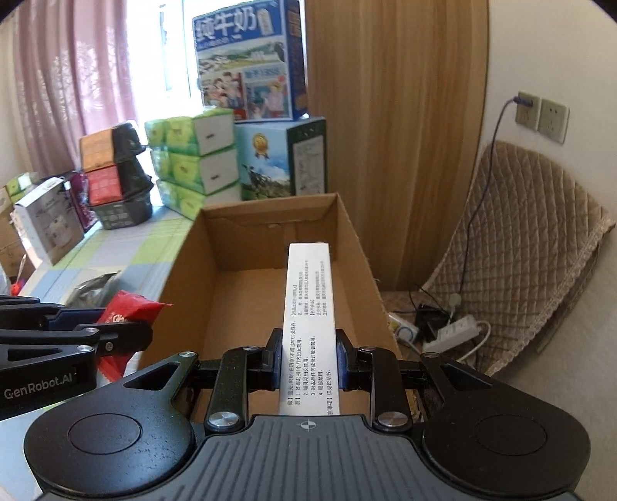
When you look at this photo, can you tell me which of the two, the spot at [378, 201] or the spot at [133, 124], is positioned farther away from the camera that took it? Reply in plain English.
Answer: As for the spot at [378, 201] and the spot at [133, 124], the farther away is the spot at [378, 201].
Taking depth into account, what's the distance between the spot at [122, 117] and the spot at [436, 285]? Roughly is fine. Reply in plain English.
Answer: Taking depth into account, the spot at [122, 117] and the spot at [436, 285] are 173 cm apart.
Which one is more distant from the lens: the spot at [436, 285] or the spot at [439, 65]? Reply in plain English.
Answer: Comparing the spot at [439, 65] and the spot at [436, 285], the more distant object is the spot at [436, 285].
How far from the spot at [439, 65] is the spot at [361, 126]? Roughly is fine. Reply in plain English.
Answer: distance from the spot at [361, 126] to the spot at [439, 65] is roughly 28 cm
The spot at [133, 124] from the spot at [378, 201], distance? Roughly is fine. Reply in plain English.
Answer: Taking depth into account, the spot at [133, 124] and the spot at [378, 201] are 69 cm apart.
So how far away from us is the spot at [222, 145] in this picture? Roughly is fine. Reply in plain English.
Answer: From where the picture was taken, the spot at [222, 145] is about 52 cm away.
